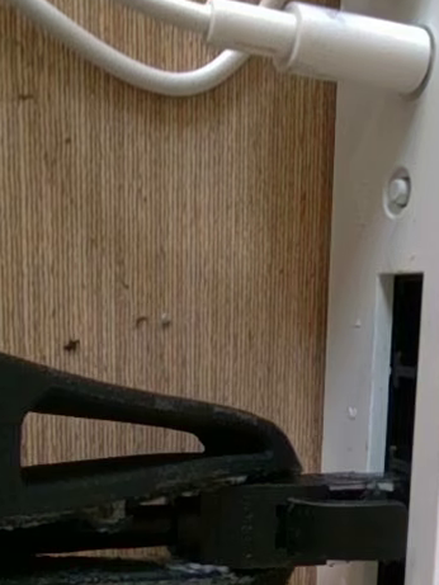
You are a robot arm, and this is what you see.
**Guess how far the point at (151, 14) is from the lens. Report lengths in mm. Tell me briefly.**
That's 116 millimetres.

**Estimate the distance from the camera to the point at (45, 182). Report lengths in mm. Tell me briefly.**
Close to 117 millimetres.

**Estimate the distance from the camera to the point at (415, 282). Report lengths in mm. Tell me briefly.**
Maybe 113 millimetres.

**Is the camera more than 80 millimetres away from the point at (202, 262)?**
Yes

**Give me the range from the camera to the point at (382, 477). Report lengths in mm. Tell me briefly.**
Around 114 millimetres.

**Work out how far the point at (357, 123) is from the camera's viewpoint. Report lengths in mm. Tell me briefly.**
Roughly 127 millimetres from the viewpoint.

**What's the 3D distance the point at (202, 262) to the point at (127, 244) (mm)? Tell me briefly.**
Straight line: 12 millimetres.

